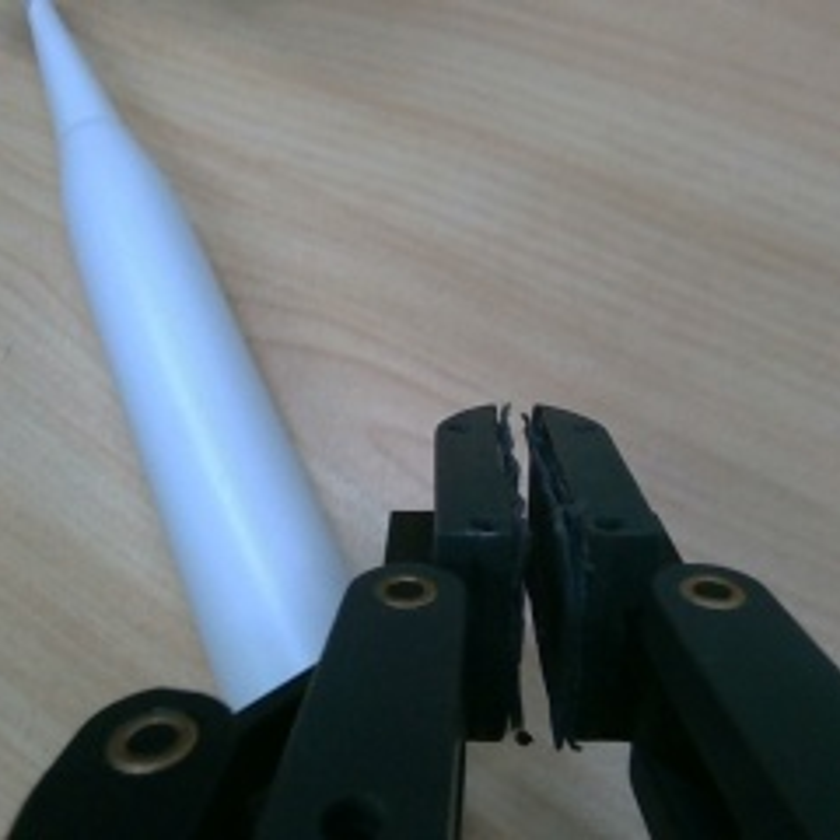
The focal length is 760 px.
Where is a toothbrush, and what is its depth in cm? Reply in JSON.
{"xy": [257, 558], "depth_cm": 12.5}
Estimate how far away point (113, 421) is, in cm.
15.1
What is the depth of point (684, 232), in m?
0.165
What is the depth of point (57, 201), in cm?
17.7
